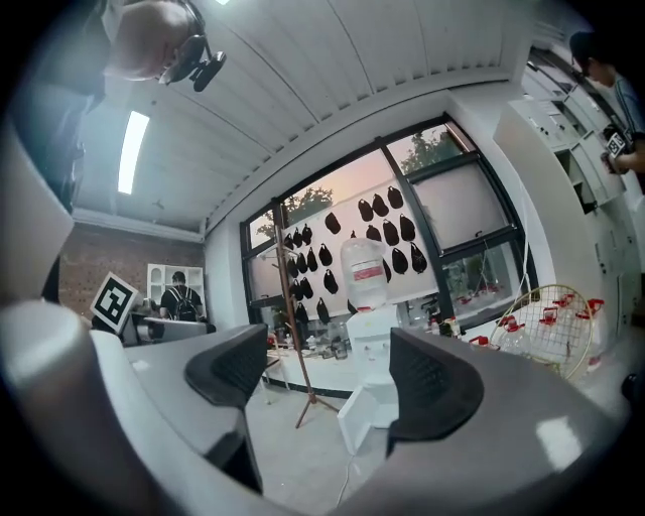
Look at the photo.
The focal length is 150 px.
Seen from the camera, the point at [282, 228] lies at a depth of 2.19 meters.
Looking at the point at [199, 188] and the point at [345, 327], what sits nearer the lens is the point at [345, 327].
The range from the camera to the point at [262, 230] is 2.43 meters.
Of the point at [240, 191] and the point at [337, 196], the more remote from the camera is the point at [240, 191].
The scene depth at the point at [302, 217] is 2.04 meters.
